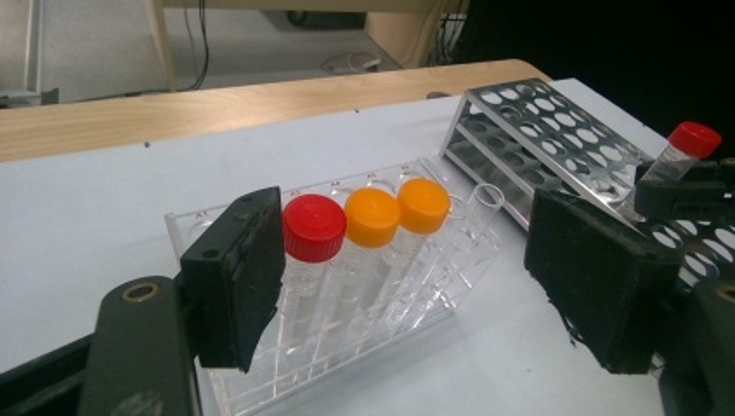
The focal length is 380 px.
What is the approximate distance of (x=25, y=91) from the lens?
134.9 centimetres

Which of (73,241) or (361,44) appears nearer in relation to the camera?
(73,241)

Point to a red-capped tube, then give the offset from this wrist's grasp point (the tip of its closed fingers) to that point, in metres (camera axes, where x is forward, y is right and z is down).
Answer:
[314,227], offset (0.004, -0.026, 0.004)

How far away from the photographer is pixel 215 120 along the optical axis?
37.5 centimetres

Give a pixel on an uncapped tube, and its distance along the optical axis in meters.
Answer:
[486,203], 0.175 meters

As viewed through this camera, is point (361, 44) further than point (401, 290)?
Yes

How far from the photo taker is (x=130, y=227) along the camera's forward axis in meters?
0.25

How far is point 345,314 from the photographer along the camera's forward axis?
167 millimetres

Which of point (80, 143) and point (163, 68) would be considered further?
point (163, 68)

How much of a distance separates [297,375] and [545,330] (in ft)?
0.56

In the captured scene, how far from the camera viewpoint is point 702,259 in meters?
0.23

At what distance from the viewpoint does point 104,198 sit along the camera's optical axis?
0.857 feet

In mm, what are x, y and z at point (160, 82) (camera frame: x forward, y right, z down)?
(1563, -865, -527)

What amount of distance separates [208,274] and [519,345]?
238mm

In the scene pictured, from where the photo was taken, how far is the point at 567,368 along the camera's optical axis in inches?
9.57

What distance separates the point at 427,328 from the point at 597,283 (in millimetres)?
179

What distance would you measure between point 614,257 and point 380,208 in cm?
7.7

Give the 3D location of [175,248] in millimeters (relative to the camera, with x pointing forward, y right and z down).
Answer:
(166, -85, 18)

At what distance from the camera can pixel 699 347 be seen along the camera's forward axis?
2.18 inches
